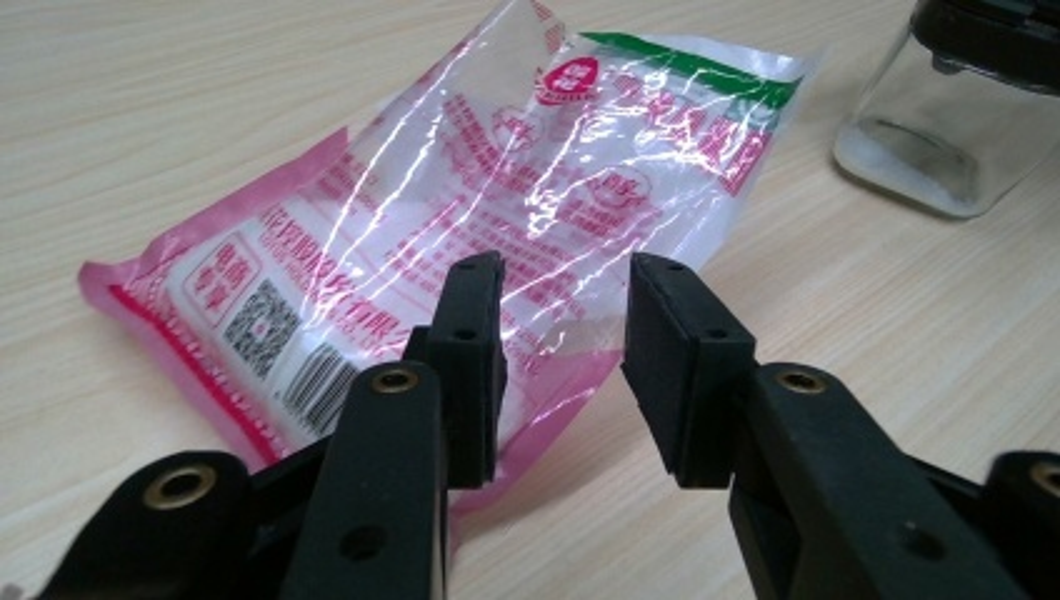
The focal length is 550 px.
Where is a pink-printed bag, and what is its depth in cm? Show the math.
Position in the image: (563, 153)
Opposite edges: (217, 426), (801, 63)
Size in the image = √((801 − 217)² + (426 − 63)²) = 688 px
Real size ≈ 22.3 cm
Depth = focal length × real size ÷ size in the image = 550 × 22.3 ÷ 688 = 17.8 cm
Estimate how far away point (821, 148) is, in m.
0.28
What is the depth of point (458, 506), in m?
0.15
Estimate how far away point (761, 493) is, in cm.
7.4
